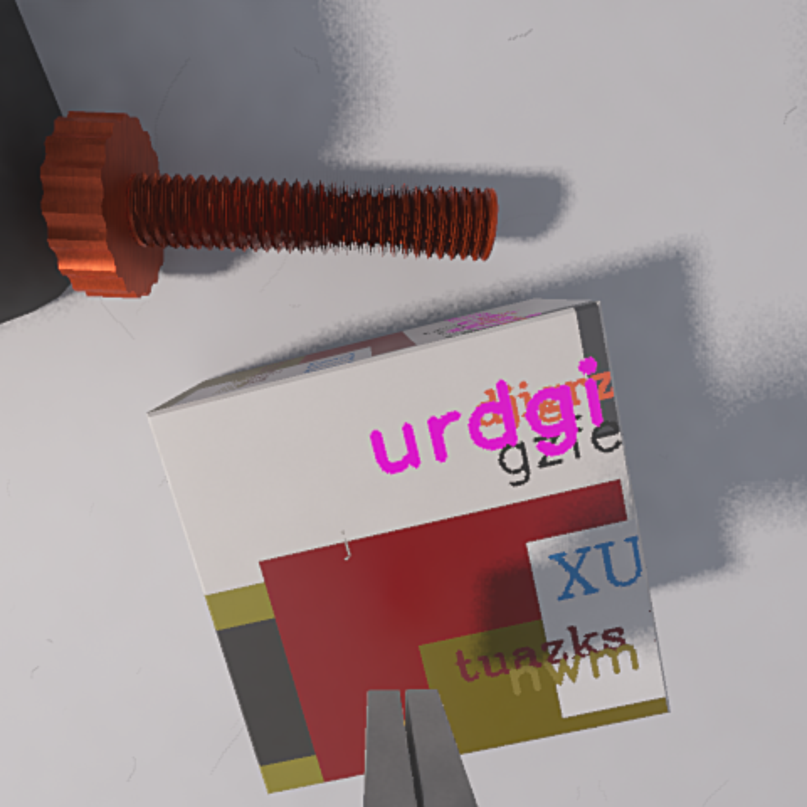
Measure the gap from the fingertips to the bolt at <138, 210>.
The fingertips are 11.3 centimetres from the bolt at <138, 210>.
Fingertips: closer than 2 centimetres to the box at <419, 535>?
No.
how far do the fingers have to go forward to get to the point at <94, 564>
Roughly 7.3 centimetres.
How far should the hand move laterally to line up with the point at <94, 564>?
For the point at <94, 564>: 7.9 centimetres left.
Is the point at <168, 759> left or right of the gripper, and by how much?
Around 6.2 centimetres left.
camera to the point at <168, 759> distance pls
17.7 centimetres, roughly.
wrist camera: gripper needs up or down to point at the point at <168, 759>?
I'd say down.
